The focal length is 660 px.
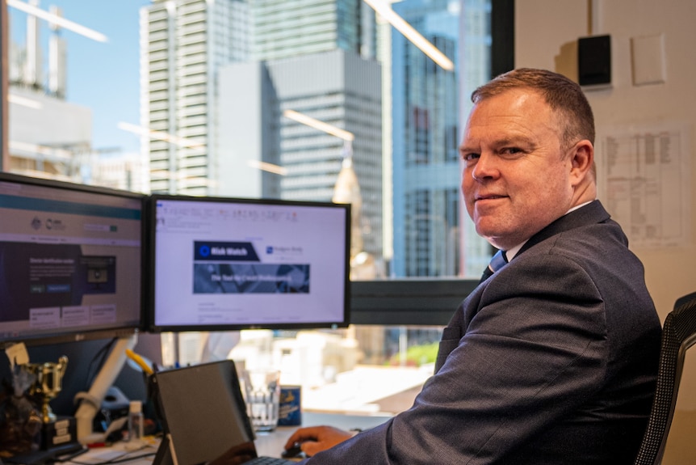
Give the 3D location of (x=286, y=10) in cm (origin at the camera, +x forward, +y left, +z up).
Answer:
(308, 29, 103)

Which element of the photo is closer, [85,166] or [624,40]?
[624,40]

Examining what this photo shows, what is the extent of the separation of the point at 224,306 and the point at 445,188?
1099 mm

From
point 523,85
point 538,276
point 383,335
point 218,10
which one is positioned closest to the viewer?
point 538,276

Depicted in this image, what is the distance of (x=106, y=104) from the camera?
343cm

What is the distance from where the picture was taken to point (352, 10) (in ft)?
9.45

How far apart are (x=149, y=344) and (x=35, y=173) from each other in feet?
5.15

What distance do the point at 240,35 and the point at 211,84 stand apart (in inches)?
11.3

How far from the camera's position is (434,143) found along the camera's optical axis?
2.56 meters

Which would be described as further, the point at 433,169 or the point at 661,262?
the point at 433,169

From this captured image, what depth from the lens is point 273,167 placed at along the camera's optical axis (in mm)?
3068

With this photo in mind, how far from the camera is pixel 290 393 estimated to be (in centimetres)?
182

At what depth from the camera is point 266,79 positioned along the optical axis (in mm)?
3143

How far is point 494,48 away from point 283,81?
1.19 meters

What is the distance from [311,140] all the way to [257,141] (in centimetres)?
32

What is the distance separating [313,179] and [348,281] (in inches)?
43.0

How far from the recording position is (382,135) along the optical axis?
274cm

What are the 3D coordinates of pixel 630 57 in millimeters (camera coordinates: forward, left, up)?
(1889, -804, 499)

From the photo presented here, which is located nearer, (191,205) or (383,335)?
(191,205)

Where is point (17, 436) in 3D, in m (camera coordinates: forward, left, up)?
(1.50, 0.75, -0.46)

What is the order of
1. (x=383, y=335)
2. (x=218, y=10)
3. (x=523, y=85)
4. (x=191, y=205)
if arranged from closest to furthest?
(x=523, y=85), (x=191, y=205), (x=383, y=335), (x=218, y=10)

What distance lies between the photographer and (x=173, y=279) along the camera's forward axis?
1.75 metres

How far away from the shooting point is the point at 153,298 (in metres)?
1.73
